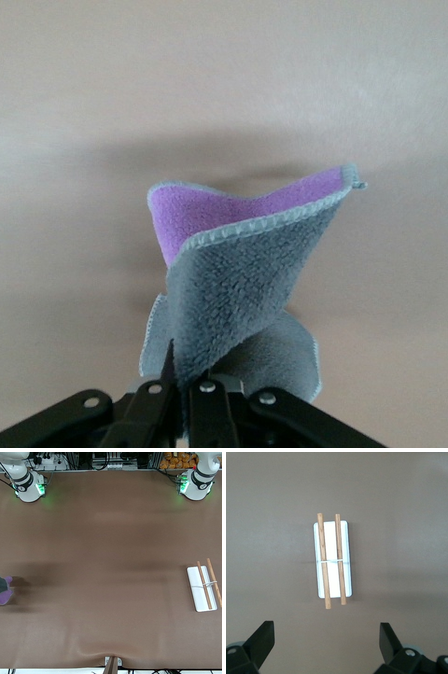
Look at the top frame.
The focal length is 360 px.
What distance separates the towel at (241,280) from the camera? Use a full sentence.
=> The towel at (241,280) appears at a camera distance of 15.6cm.
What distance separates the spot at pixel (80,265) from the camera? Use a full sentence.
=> The spot at pixel (80,265) appears at a camera distance of 34.6cm.
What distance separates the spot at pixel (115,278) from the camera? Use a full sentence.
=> The spot at pixel (115,278) appears at a camera distance of 34.5cm.
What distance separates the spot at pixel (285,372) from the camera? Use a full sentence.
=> The spot at pixel (285,372) appears at a camera distance of 17.2cm.
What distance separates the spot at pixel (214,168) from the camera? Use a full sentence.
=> The spot at pixel (214,168) appears at a camera distance of 30.6cm.
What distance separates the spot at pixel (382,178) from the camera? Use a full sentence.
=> The spot at pixel (382,178) appears at a camera distance of 29.1cm.
